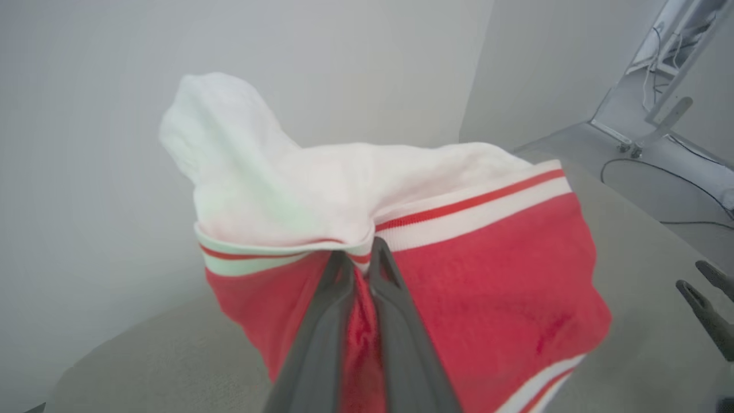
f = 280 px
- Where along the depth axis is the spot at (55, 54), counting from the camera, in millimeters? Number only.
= 279
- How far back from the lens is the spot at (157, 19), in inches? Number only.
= 12.2
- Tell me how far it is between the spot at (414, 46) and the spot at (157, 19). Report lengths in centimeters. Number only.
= 40.0
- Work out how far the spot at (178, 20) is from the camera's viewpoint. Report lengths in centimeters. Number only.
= 32.0
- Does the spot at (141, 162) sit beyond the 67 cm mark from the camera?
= Nope.
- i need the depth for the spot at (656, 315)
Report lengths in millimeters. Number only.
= 419
